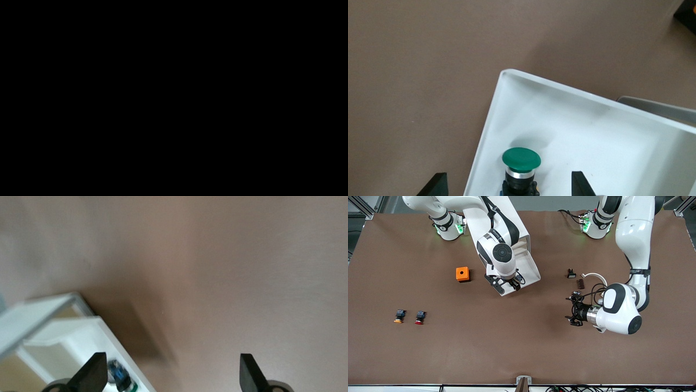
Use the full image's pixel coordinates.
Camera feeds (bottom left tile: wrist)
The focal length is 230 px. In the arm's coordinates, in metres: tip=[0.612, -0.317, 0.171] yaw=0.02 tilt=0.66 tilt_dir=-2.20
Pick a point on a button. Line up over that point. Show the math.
Button: pixel (121, 381)
Spot straight below the gripper: (234, 259)
Offset right in the image ≈ -0.169 m
Offset up in the image ≈ -0.253 m
Image right, in the arm's axes = (cos(yaw), sin(yaw)) = (cos(0.02), sin(0.02)) = (1.000, 0.020)
Image up, in the arm's axes = (-sin(yaw), cos(yaw)) = (-0.020, 1.000)
Move = offset right × image right + offset up × image up = -0.169 × (1.000, 0.020) + (-0.253) × (-0.020, 1.000) = (-0.164, -0.256) m
New position = tip + move = (0.612, -0.317) + (-0.164, -0.256) = (0.448, -0.573) m
Length of the move = √((-0.164)² + (-0.256)²) = 0.304 m
Already lined up (within 0.02 m)? 0.304 ≥ 0.02, so no
